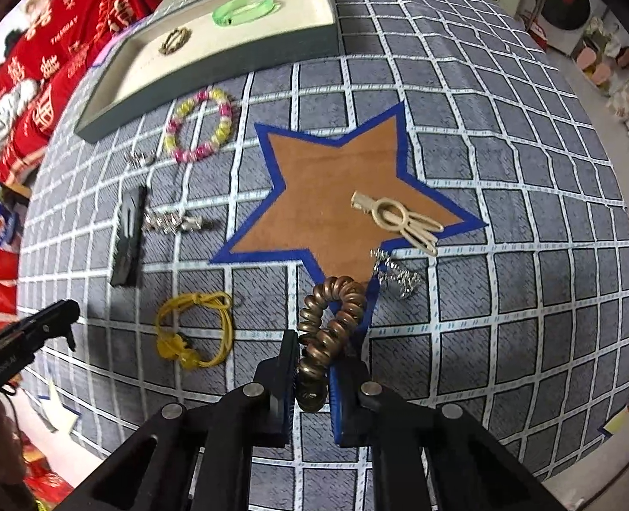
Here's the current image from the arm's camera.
(1) How much distance lies between the surface at x=308, y=462 and the surface at x=175, y=331, point to point?
Solution: Roughly 0.119 metres.
(2) What depth does the camera see the surface at x=175, y=331 at?
Solution: Somewhere near 0.152 metres.
(3) Find the distance between the surface at x=201, y=187 and the camera.
Solution: Close to 0.169 metres.
(4) Depth to the surface at x=208, y=457, please.
Solution: I'd say 0.043 metres.
(5) Distance of the surface at x=317, y=346 from the lens?
Solution: I'd estimate 0.089 metres.
(6) What distance separates the surface at x=484, y=365 from the camera?
Solution: Roughly 0.122 metres from the viewpoint.
(7) I want to know how far the surface at x=113, y=199 is from the camera.
Solution: About 0.184 metres.
(8) The surface at x=308, y=462 is how far from the camera?
Solution: It's roughly 0.125 metres from the lens.
